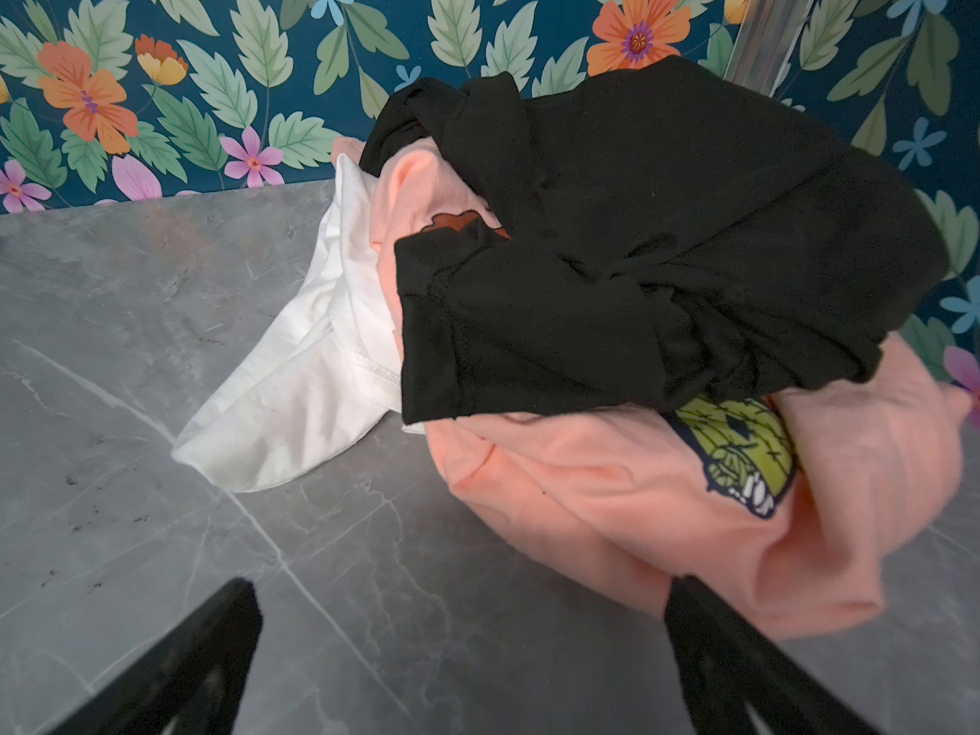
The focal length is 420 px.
Distance from the end of the fingers to the white cloth at column 311, row 388, please. Report lengths in centimetres. Answer: 13.5 centimetres
Gripper vs the black garment at column 719, row 256 in the camera picture: move up or move down to point straight at it? Answer: up
Sideways, where's the black garment at column 719, row 256 compared to the fingertips in centimetres? Answer: right: 10.4 centimetres
Along the direction of approach, how far does the black garment at column 719, row 256 lie ahead of the tips in centimetres? Answer: 10.1 centimetres
